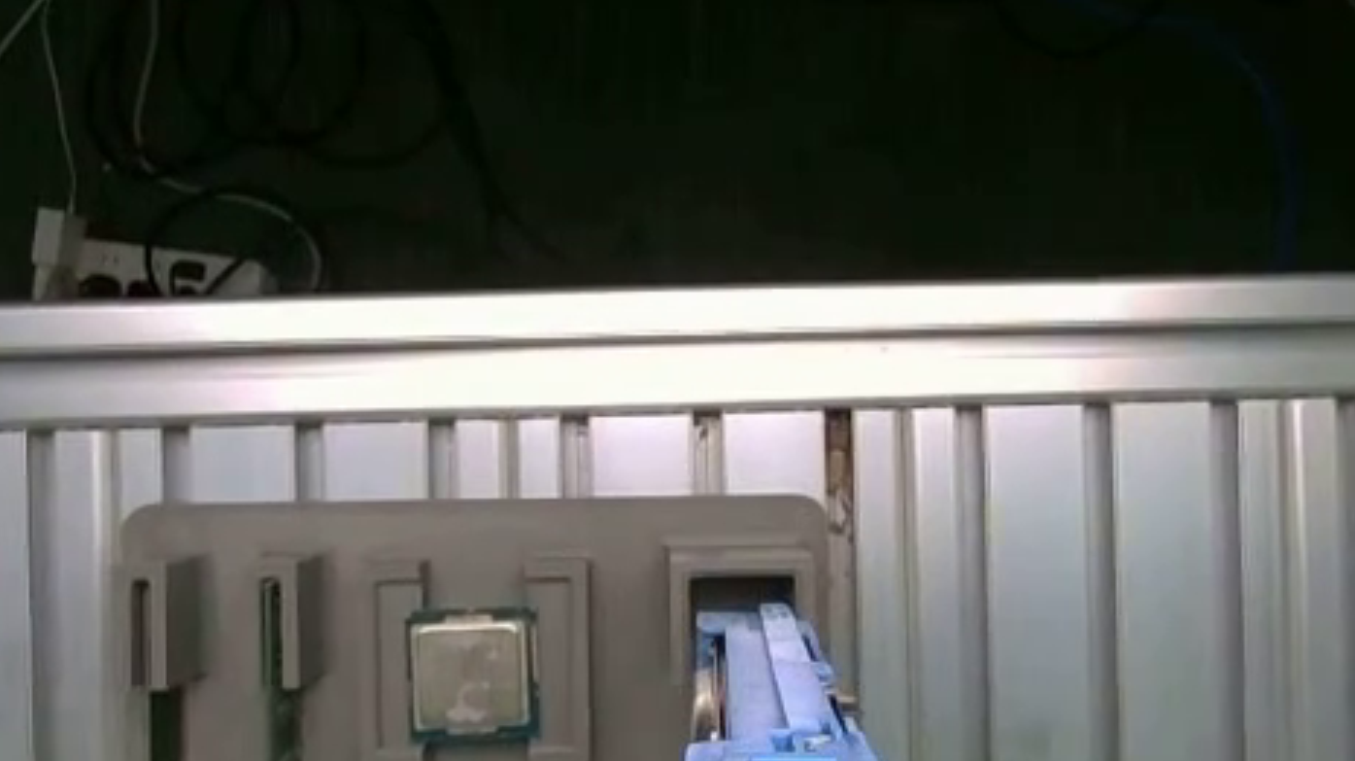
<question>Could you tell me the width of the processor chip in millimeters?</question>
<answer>35 millimeters</answer>
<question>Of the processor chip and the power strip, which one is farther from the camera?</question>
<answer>The power strip, by depth.</answer>
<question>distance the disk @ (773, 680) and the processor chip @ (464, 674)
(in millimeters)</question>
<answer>About 161 millimeters, straight-line.</answer>
